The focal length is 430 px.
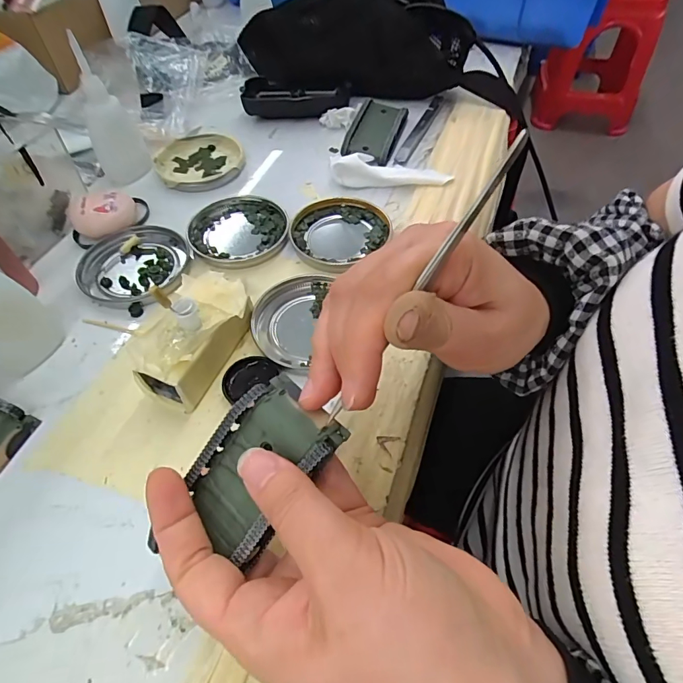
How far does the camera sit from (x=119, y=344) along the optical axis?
0.947 ft

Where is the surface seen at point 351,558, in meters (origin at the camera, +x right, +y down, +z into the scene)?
(0.003, 0.063, 0.126)

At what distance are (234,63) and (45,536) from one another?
0.508 meters

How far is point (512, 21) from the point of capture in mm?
520

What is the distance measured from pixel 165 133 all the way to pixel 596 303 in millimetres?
400

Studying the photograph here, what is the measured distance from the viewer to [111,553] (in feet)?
0.706

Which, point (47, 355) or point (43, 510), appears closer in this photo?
point (43, 510)

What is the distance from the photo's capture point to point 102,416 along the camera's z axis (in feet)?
0.852

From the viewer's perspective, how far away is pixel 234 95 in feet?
1.590

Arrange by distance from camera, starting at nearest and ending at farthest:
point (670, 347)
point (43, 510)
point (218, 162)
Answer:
point (670, 347)
point (43, 510)
point (218, 162)

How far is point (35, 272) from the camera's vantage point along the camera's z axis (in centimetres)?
33.2

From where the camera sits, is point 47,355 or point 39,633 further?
point 47,355

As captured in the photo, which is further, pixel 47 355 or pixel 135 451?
pixel 47 355

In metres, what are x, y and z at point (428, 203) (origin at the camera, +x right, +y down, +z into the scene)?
(0.074, -0.117, 0.368)

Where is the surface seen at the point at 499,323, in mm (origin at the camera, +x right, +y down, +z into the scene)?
(65, -7, 179)

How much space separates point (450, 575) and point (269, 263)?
25.6cm

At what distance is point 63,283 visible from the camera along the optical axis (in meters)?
0.322

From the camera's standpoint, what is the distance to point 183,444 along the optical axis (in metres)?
0.248

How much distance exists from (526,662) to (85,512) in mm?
213

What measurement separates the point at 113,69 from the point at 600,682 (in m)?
0.693

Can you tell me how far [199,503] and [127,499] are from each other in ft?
0.229

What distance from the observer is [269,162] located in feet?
1.338

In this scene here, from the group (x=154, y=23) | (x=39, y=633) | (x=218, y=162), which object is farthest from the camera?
(x=154, y=23)
